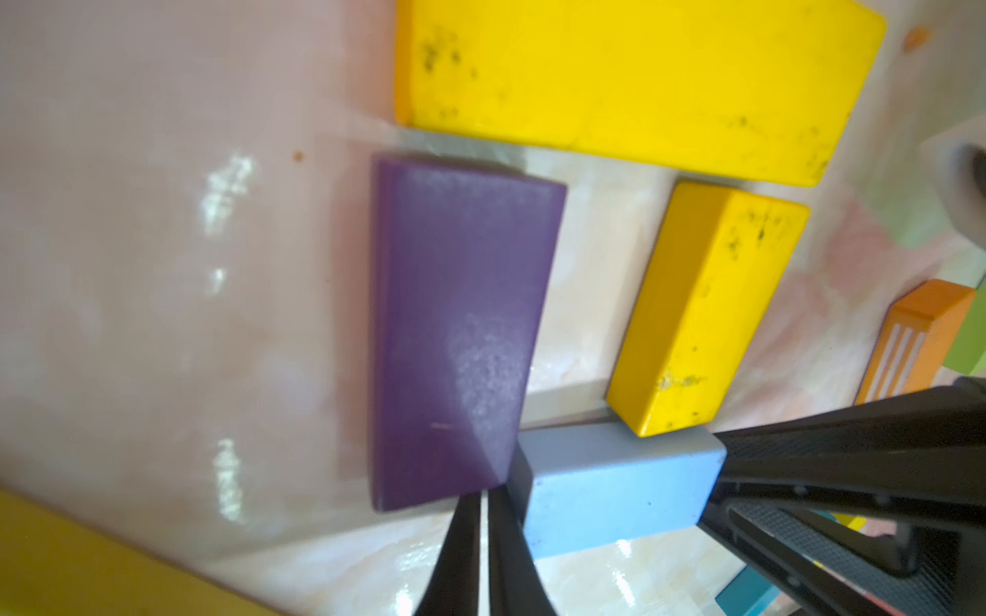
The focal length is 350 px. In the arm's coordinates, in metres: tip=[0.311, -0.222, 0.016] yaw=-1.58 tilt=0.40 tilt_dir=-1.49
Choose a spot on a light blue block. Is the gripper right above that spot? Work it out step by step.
Light blue block: pixel (601, 486)
Going straight down, the gripper lands at: (485, 489)
Error right in the image ≈ 0.024 m
Error up in the image ≈ 0.010 m
Image right, in the arm's axes = (cos(yaw), sin(yaw)) = (cos(-1.58), sin(-1.58)) = (-0.009, -1.000)
Image up, in the arm's axes = (-sin(yaw), cos(yaw)) = (1.000, -0.009)
Move = error right × image right + error up × image up = 0.024 × (-0.009, -1.000) + 0.010 × (1.000, -0.009) = (0.010, -0.024) m
Target = tip + move = (0.311, -0.222) + (0.010, -0.024) = (0.321, -0.246) m
Length of the move = √(0.010² + (-0.024)²) = 0.026 m
Lined up (within 0.02 m)? 0.026 ≥ 0.02, so no
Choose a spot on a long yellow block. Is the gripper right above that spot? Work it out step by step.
Long yellow block: pixel (727, 240)
Going straight down, the gripper lands at: (485, 489)
Error right in the image ≈ 0.049 m
Error up in the image ≈ 0.066 m
Image right, in the arm's axes = (cos(yaw), sin(yaw)) = (cos(-1.58), sin(-1.58)) = (-0.009, -1.000)
Image up, in the arm's axes = (-sin(yaw), cos(yaw)) = (1.000, -0.009)
Move = error right × image right + error up × image up = 0.049 × (-0.009, -1.000) + 0.066 × (1.000, -0.009) = (0.066, -0.050) m
Target = tip + move = (0.311, -0.222) + (0.066, -0.050) = (0.377, -0.272) m
Length of the move = √(0.066² + (-0.050)²) = 0.083 m
Lined up (within 0.02 m)? 0.083 ≥ 0.02, so no
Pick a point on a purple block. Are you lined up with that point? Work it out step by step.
Purple block: pixel (467, 221)
Going straight down, the gripper lands at: (485, 489)
Error right in the image ≈ -0.009 m
Error up in the image ≈ 0.075 m
Image right, in the arm's axes = (cos(yaw), sin(yaw)) = (cos(-1.58), sin(-1.58)) = (-0.009, -1.000)
Image up, in the arm's axes = (-sin(yaw), cos(yaw)) = (1.000, -0.009)
Move = error right × image right + error up × image up = -0.009 × (-0.009, -1.000) + 0.075 × (1.000, -0.009) = (0.075, 0.008) m
Target = tip + move = (0.311, -0.222) + (0.075, 0.008) = (0.386, -0.214) m
Length of the move = √(0.075² + 0.008²) = 0.075 m
Lined up (within 0.02 m)? 0.075 ≥ 0.02, so no
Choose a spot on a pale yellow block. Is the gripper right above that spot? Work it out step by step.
Pale yellow block: pixel (87, 578)
Going straight down, the gripper lands at: (485, 489)
Error right in the image ≈ -0.073 m
Error up in the image ≈ 0.022 m (measured in the arm's xy plane; from this camera angle, the point appears below the landing spot)
Image right, in the arm's axes = (cos(yaw), sin(yaw)) = (cos(-1.58), sin(-1.58)) = (-0.009, -1.000)
Image up, in the arm's axes = (-sin(yaw), cos(yaw)) = (1.000, -0.009)
Move = error right × image right + error up × image up = -0.073 × (-0.009, -1.000) + 0.022 × (1.000, -0.009) = (0.023, 0.073) m
Target = tip + move = (0.311, -0.222) + (0.023, 0.073) = (0.334, -0.149) m
Length of the move = √(0.023² + 0.073²) = 0.077 m
Lined up (within 0.02 m)? 0.077 ≥ 0.02, so no
